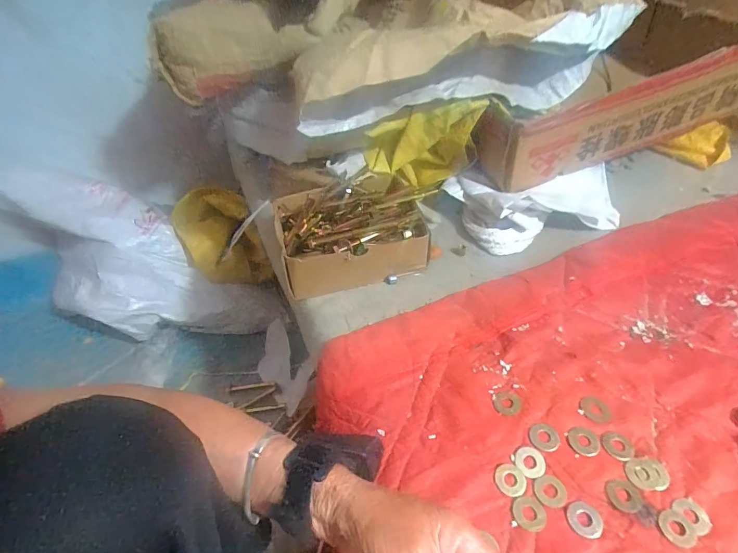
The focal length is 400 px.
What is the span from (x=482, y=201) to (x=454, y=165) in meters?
0.091

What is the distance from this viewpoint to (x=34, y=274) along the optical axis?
1042 mm

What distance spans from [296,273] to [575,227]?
37.9cm

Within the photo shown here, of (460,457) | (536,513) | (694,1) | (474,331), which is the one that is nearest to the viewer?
(536,513)

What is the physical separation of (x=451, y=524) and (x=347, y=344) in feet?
0.700

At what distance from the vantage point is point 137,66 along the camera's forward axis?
2.925ft

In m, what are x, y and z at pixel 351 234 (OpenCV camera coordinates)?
(-0.021, -0.050, 0.471)

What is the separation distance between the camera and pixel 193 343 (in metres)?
1.031

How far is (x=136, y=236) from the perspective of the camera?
0.914 metres

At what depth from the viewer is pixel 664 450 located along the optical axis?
333 mm

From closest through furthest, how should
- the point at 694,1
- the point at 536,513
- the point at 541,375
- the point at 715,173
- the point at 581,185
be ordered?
1. the point at 536,513
2. the point at 541,375
3. the point at 581,185
4. the point at 715,173
5. the point at 694,1

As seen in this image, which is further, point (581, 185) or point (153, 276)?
point (153, 276)

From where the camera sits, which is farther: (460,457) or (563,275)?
(563,275)

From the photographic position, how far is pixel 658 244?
19.49 inches

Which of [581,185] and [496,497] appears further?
[581,185]

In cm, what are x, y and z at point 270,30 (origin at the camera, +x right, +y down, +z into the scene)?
(-13.5, -33.6, 54.0)

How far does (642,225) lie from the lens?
534mm

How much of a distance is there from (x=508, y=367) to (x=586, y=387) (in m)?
0.071

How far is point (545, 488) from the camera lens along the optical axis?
317 millimetres

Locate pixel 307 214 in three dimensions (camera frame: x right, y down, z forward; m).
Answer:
(-0.078, -0.078, 0.503)

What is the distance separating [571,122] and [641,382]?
326mm

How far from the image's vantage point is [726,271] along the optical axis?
46.6 centimetres

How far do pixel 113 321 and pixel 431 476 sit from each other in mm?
839
